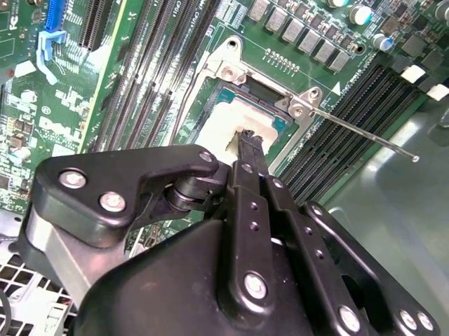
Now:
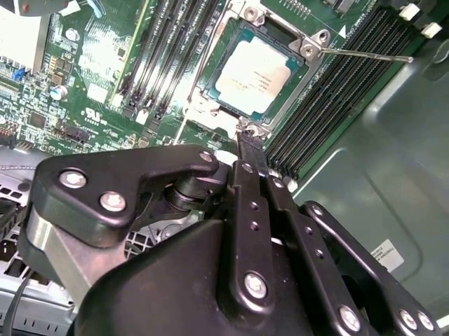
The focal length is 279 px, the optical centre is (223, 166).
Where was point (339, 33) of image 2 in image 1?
[333, 90]
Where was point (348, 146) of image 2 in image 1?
[343, 206]
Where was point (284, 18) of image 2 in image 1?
[269, 76]
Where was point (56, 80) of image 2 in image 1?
[15, 143]
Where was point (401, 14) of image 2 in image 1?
[404, 75]
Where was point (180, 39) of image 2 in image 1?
[151, 99]
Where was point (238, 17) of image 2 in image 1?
[216, 76]
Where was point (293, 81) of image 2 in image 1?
[282, 140]
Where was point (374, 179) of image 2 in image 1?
hidden
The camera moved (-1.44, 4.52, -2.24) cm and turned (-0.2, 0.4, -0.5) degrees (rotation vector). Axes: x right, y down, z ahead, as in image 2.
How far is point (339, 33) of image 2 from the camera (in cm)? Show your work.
Match in image 1: (333, 90)
Lens distortion: small
Corrected for the turn = (333, 90) rotated by (0.2, -0.4, 0.5) degrees = (332, 90)
Shift in y = 90 - 33 = 57 px
Pixels from centre = 90 - 166 = -76 px
Depth = (focal length · move down - pixels from centre · move ahead) / shift = (279 · 4.52 - (-76) · (-2.24)) / 57 = (1261.08 - 170.24) / 57 = 1090.84 / 57 = 19.1 cm
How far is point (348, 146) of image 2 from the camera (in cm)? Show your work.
Match in image 1: (343, 206)
Lens distortion: small
Corrected for the turn = (343, 206) rotated by (0.2, -0.4, 0.5) degrees = (340, 206)
Shift in y = 206 - 146 = 60 px
Pixels from centre = 206 - 166 = 40 px
Depth = (focal length · move down - pixels from centre · move ahead) / shift = (279 · 4.52 - 40 · (-2.24)) / 60 = (1261.08 - (-89.6)) / 60 = 1350.68 / 60 = 22.5 cm
